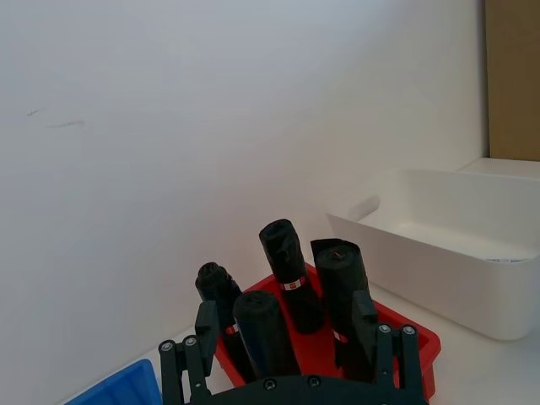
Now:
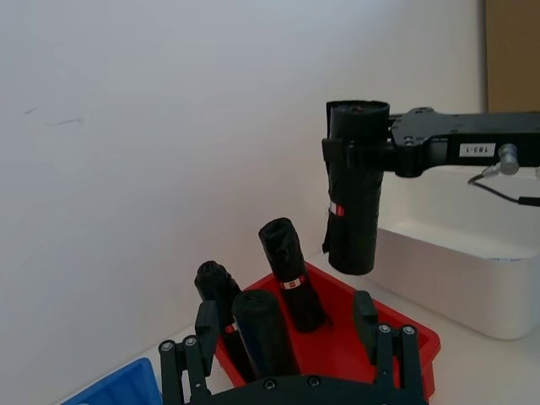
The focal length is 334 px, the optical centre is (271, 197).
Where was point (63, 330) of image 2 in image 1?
[64, 331]
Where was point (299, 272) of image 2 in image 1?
[299, 273]
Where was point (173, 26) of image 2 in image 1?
[174, 29]
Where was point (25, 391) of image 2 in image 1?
[26, 392]
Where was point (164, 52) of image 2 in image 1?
[165, 55]
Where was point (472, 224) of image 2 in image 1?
[472, 226]
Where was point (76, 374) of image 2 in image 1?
[77, 375]
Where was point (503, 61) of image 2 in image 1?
[502, 62]
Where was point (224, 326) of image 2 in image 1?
[225, 328]
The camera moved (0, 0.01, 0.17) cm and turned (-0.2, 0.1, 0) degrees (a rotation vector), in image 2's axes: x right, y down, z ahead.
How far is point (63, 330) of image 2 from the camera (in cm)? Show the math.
Same point in image 1: (64, 331)
Lens distortion: small
Corrected for the turn = (64, 331) rotated by (0.2, -0.1, 0) degrees = (63, 330)
Shift in x = 63 - 63 = 0 px, too small to triangulate
Depth by eye: about 45.3 cm
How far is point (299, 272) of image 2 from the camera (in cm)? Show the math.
Same point in image 1: (299, 273)
Lens distortion: small
Corrected for the turn = (299, 273) rotated by (0.2, -0.1, 0) degrees = (298, 272)
Shift in x = 298 - 299 = -1 px, too small to triangulate
Depth by eye: about 41.8 cm
